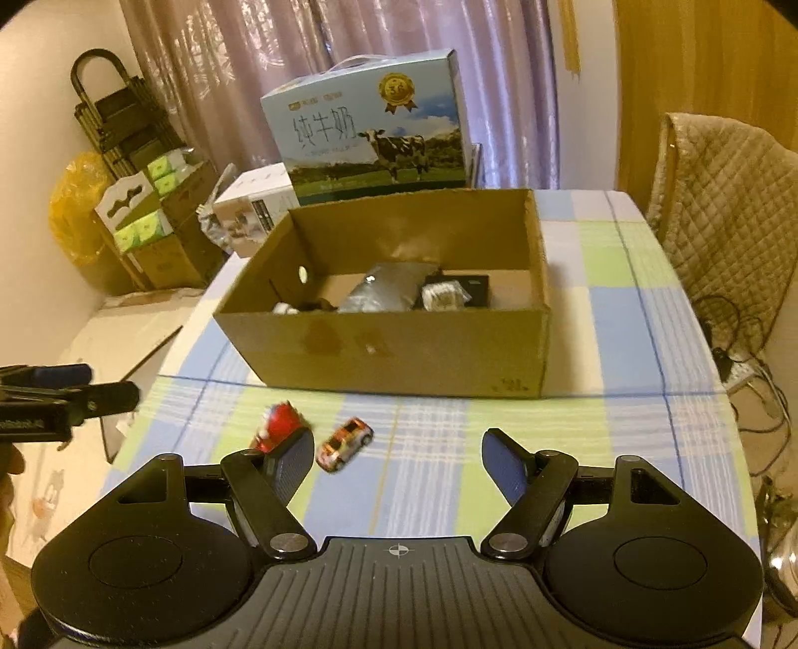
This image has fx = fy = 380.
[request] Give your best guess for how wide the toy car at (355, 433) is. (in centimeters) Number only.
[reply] 3.1
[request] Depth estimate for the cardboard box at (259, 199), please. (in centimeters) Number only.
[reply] 57.8
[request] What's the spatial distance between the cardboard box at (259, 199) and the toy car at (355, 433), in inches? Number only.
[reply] 17.5
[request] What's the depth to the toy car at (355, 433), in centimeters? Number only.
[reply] 37.1
